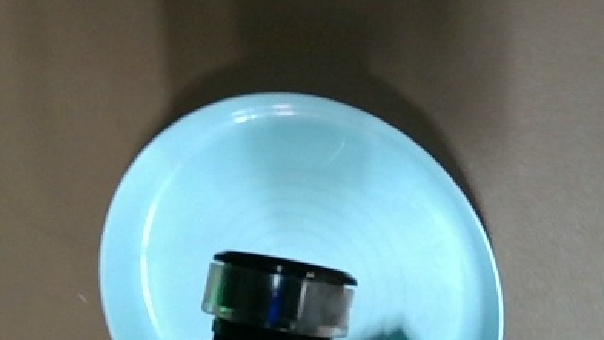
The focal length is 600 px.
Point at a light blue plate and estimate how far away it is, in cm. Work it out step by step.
Pixel: (302, 177)
Endpoints: (106, 221), (500, 299)
Apparent size = √((500 - 106)² + (299 - 221)²) = 402 px
Real size ≈ 17.8 cm
Distance from the camera = focal length · real size / apparent size = 600 · 17.8 / 402 = 26.6 cm
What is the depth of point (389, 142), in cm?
24.3
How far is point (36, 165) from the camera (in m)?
0.306
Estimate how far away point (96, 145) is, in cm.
29.3
